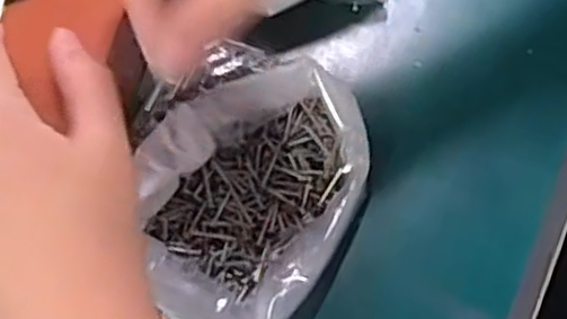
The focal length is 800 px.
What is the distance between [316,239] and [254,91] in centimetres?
6.9

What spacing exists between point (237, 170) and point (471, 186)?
0.10 metres

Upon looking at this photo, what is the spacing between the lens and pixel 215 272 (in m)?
0.34

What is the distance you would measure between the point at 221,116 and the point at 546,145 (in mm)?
147

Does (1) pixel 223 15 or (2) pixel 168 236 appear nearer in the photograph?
(1) pixel 223 15

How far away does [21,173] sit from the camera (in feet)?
0.82

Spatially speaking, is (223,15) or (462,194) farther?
(462,194)

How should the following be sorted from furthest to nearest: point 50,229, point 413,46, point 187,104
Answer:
point 413,46, point 187,104, point 50,229

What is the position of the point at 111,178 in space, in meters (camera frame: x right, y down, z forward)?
(-0.057, 0.006, 0.267)

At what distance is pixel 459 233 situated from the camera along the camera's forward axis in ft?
1.15

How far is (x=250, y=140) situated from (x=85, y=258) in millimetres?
119

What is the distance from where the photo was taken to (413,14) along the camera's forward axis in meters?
0.38

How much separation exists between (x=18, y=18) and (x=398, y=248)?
7.14 inches

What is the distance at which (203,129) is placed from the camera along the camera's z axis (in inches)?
13.36

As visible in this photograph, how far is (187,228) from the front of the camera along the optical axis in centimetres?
34.5

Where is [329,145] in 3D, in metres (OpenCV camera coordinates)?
(0.020, -0.006, 0.352)

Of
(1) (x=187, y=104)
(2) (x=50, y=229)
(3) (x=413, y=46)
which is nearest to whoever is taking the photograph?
(2) (x=50, y=229)

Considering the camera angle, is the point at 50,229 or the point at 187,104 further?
the point at 187,104

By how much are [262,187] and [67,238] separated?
0.12 metres

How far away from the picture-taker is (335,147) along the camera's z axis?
13.66 inches

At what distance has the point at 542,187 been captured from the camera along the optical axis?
352 mm

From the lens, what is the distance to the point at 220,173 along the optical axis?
353mm

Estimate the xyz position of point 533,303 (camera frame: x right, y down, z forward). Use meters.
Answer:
(0.106, 0.061, 0.335)
